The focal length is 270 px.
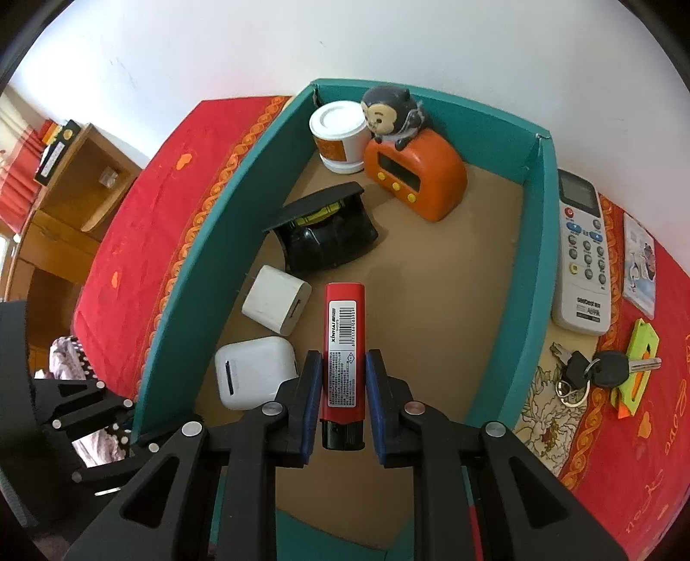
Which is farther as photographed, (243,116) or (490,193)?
(243,116)

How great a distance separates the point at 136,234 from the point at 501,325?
36.8 cm

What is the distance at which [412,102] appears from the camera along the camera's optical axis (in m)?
0.111

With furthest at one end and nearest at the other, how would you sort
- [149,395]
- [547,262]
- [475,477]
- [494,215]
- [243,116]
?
1. [243,116]
2. [494,215]
3. [149,395]
4. [547,262]
5. [475,477]

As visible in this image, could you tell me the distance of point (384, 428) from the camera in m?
0.073

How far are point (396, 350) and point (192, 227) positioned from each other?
20.8 cm

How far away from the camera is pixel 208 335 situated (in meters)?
0.167

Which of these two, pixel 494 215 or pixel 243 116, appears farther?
pixel 243 116

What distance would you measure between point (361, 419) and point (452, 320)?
8.2 centimetres

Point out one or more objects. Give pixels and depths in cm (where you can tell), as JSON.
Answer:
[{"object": "small card", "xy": [640, 265]}, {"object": "white charger", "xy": [278, 300], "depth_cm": 15.6}, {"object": "white remote", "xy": [582, 255]}, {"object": "orange clock", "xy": [415, 173], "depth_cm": 14.1}, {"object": "white earbud case", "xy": [255, 377], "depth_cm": 14.7}, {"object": "green tag", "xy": [642, 334]}]

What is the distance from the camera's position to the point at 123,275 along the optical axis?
0.226m

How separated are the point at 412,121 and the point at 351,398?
142 mm

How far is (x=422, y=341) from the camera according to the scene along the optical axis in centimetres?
15.4

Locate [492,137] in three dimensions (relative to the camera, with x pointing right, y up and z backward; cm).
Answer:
(10.5, 10.8, -14.5)

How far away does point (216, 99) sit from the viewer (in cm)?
28.9

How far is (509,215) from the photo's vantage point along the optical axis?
162 millimetres

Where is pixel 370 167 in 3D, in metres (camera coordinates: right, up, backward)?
(0.018, 0.087, -0.175)

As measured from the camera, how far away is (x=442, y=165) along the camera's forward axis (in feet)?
0.445
